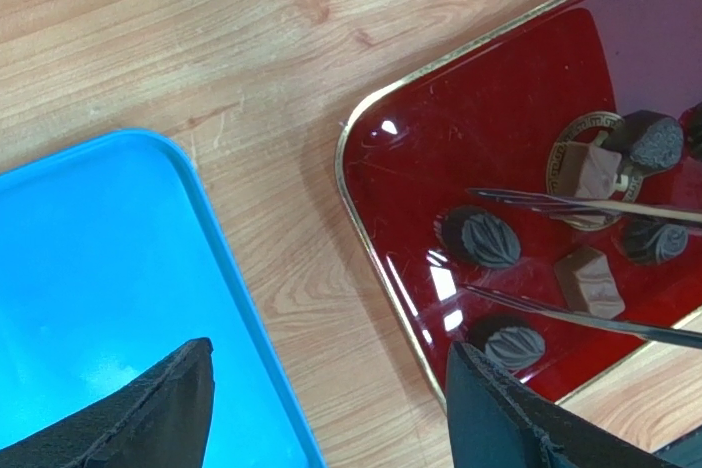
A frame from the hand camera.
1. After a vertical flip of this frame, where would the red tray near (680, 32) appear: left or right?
right
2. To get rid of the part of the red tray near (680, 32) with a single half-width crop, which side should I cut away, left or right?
right
